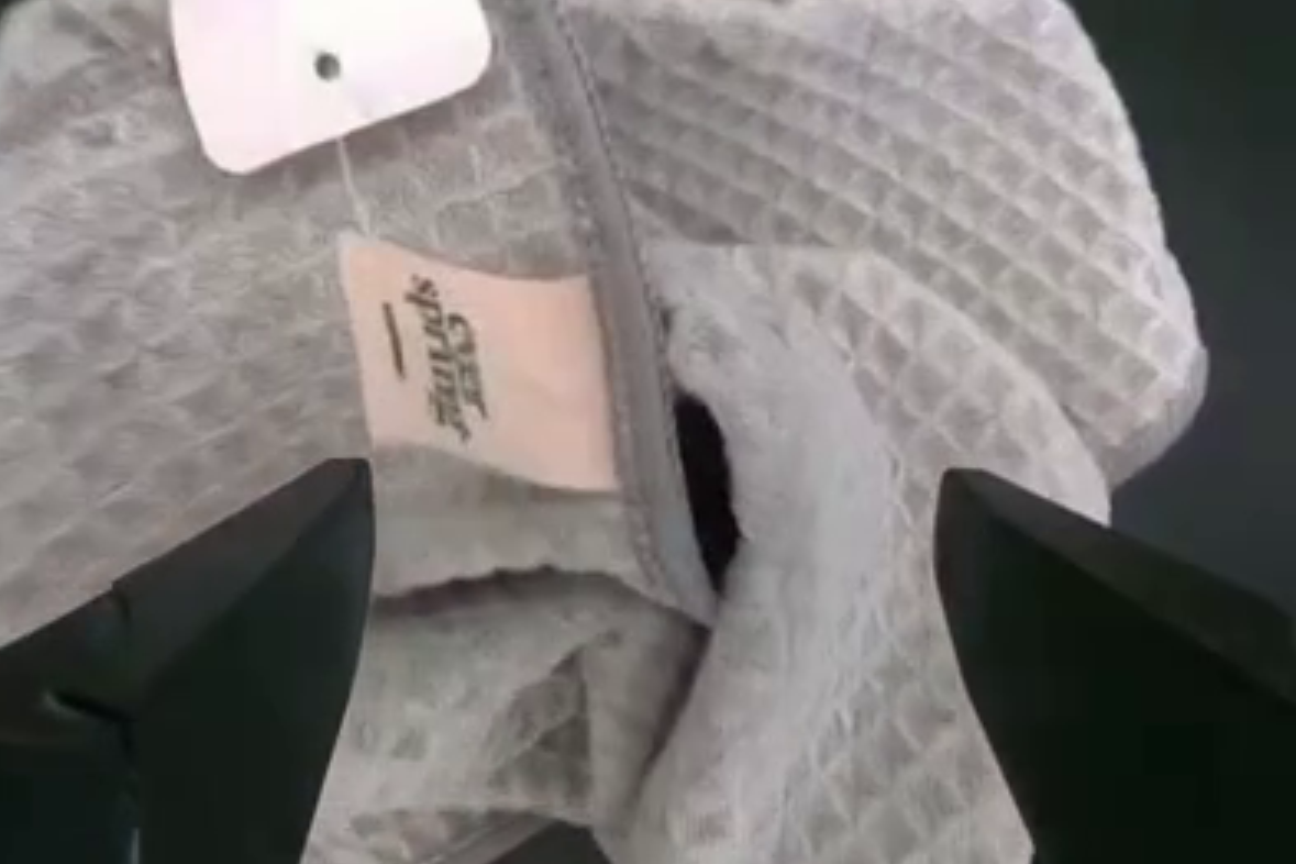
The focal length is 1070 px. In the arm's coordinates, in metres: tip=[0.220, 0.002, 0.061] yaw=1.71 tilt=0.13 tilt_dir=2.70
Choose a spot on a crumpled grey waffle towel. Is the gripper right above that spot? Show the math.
Crumpled grey waffle towel: at (595, 216)
Spot straight below the gripper: (655, 471)
Error right in the picture ≈ -0.006 m
Error up in the picture ≈ 0.027 m
Picture right, in the arm's axes = (cos(yaw), sin(yaw)) = (cos(1.71), sin(1.71)) = (-0.139, 0.990)
Picture up, in the arm's axes = (-sin(yaw), cos(yaw)) = (-0.990, -0.139)
Move = error right × picture right + error up × picture up = -0.006 × (-0.139, 0.990) + 0.027 × (-0.990, -0.139) = (-0.026, -0.010) m
New position = tip + move = (0.220, 0.002) + (-0.026, -0.010) = (0.194, -0.008) m
Length of the move = √((-0.026)² + (-0.010)²) = 0.028 m
Lined up (within 0.02 m)? 0.028 ≥ 0.02, so no
